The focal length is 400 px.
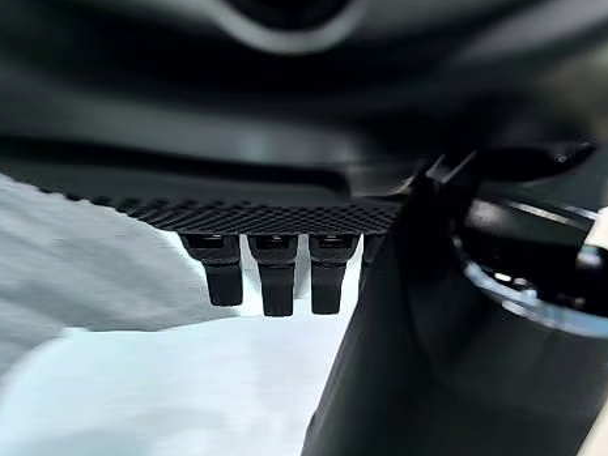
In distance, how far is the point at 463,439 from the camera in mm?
57

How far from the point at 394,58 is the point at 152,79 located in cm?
3.1

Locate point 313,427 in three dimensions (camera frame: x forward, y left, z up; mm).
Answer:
(86, -2, -46)

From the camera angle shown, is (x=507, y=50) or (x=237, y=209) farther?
(x=237, y=209)

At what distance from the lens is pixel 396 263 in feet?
0.213

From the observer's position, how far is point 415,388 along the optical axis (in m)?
0.059

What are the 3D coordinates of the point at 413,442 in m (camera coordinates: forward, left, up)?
(0.060, -0.018, -0.035)

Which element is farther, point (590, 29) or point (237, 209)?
point (237, 209)

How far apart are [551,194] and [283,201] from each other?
4.2 centimetres

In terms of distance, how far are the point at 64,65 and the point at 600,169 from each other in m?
0.076

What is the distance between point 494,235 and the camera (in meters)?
0.059

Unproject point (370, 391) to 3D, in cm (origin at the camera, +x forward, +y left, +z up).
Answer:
(6.6, -1.2, -2.9)

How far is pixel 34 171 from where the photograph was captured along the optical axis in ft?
0.220

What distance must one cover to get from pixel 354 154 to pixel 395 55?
0.046 ft

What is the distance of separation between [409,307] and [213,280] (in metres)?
0.094

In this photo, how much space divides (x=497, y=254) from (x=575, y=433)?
0.029 meters

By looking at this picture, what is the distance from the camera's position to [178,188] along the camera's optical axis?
0.067 m

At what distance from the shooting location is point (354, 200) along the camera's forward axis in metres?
0.070

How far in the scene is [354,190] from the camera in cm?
6.5

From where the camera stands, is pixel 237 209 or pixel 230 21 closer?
pixel 230 21

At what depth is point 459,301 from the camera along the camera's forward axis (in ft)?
0.177
